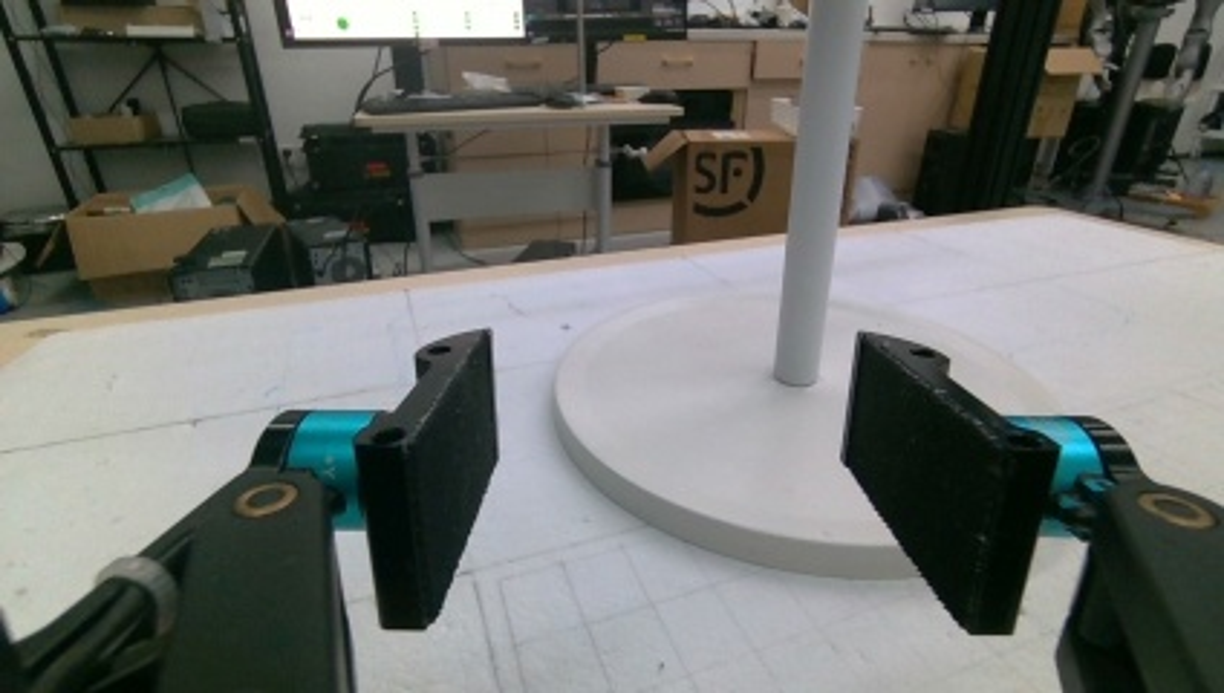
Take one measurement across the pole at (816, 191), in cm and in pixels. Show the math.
True span ≈ 1.9 cm
Opposite edges: (791, 188), (842, 195)
Apparent span = sqrt((842 - 791)^2 + (195 - 188)^2) = 51 px
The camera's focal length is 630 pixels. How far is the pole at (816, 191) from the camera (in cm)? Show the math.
Distance from the camera = focal length * true span / apparent span = 630 * 1.9 / 51 = 23.5 cm
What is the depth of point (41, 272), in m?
2.103
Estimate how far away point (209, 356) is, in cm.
31.8
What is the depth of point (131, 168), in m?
2.461
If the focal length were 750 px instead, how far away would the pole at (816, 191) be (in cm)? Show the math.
Distance from the camera = focal length * true span / apparent span = 750 * 1.9 / 51 = 27.9 cm
